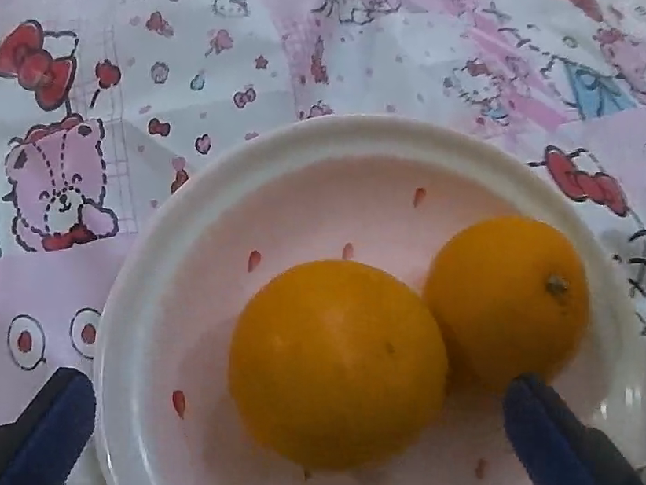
[request] Would you mind estimating how wide the big mandarin at x=335, y=350 is (centimetres)?
[reply] Approx. 6.1 cm
[request] How far away from the viewer does the big mandarin at x=335, y=350 sit (centimetres)?
[reply] Approx. 11.8 cm
